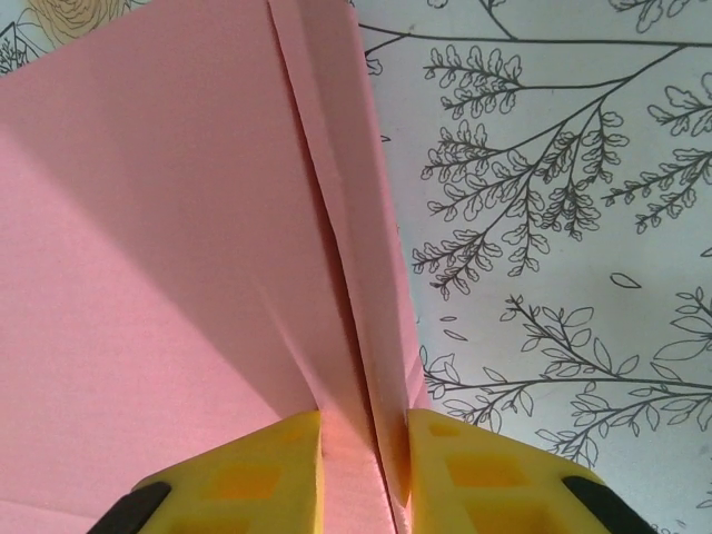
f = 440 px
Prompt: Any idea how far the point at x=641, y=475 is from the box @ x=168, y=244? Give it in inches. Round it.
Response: around 5 in

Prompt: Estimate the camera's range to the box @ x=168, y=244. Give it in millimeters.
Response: around 116 mm

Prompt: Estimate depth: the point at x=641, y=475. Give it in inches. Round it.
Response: around 4 in

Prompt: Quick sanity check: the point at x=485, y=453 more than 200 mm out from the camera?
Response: no

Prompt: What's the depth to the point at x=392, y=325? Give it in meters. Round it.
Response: around 0.10 m

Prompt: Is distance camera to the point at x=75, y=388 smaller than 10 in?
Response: yes

